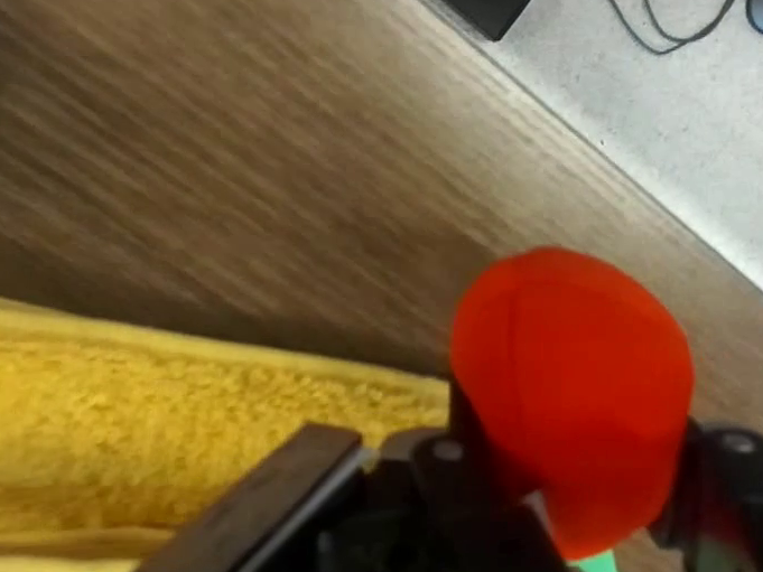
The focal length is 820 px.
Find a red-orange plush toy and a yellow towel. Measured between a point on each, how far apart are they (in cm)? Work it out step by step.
Red-orange plush toy: pixel (574, 360), depth: about 13.7 cm
Yellow towel: pixel (0, 418), depth: about 17.2 cm
Offset across the image: about 11.4 cm
Depth offset = 17.2 - 13.7 = 3.5 cm
Total distance = sqrt(offset across the image^2 + depth offset^2) = sqrt(11.4^2 + 3.5^2) = 11.9 cm
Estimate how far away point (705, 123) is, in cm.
93.6
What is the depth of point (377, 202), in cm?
17.7
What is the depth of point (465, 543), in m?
0.099
